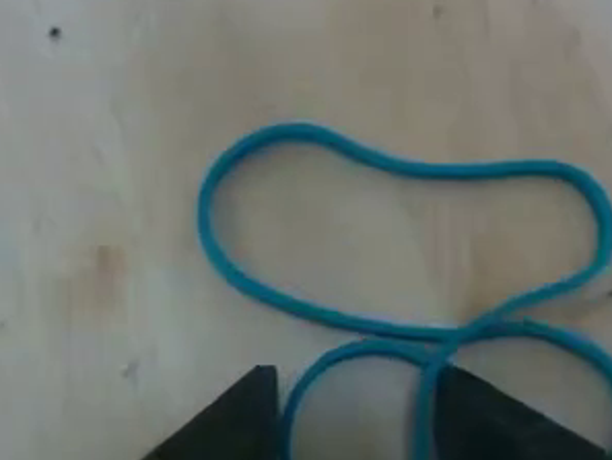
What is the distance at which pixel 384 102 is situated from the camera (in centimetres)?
12.5

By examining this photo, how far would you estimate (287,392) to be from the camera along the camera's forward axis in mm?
110

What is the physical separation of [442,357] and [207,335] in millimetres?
40

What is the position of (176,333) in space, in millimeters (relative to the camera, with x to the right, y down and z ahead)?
(-22, 18, 112)

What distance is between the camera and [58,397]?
0.357 ft

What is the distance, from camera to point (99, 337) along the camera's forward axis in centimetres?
11.2

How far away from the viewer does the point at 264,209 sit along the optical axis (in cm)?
11.9

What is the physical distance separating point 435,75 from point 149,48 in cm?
5.4

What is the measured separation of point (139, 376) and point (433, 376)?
0.049 meters

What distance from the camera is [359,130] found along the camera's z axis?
123 millimetres

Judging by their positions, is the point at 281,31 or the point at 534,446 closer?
the point at 534,446

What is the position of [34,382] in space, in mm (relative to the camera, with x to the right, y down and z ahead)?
(-46, 26, 109)

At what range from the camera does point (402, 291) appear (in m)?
0.116

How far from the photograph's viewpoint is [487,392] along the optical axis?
9.4 cm

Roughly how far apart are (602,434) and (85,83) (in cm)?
11.0

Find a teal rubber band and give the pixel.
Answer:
(460, 333)

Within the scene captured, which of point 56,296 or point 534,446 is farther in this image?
point 56,296

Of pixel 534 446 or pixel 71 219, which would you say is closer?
pixel 534 446
